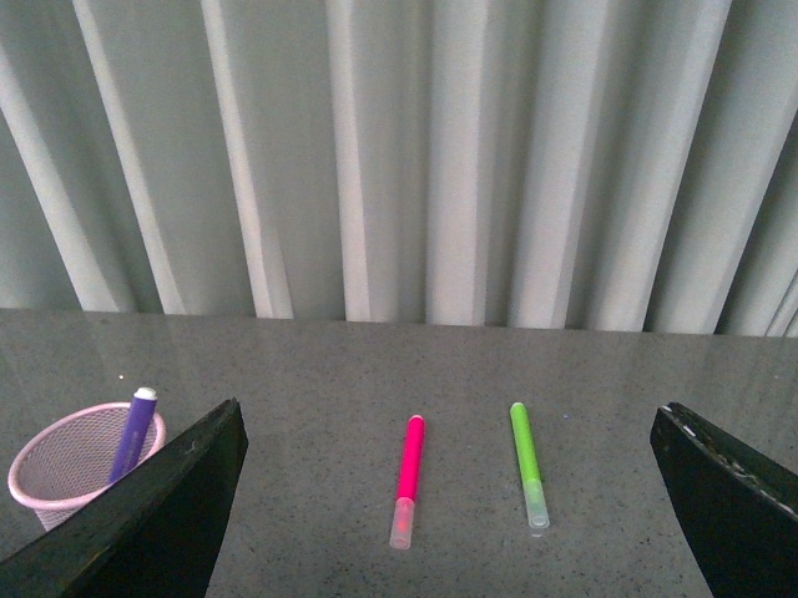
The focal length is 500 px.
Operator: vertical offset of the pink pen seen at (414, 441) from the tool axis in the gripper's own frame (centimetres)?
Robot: down by 26
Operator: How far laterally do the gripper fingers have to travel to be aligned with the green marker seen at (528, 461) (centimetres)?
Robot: right by 10
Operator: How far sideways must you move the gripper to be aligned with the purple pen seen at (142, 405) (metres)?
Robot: left by 0.17
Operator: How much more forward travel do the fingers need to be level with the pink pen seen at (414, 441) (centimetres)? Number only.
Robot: 25
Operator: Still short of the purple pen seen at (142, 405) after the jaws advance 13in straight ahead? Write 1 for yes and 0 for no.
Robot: 0
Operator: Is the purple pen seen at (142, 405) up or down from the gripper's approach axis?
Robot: down
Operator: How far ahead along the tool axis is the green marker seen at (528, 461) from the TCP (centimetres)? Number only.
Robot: 23
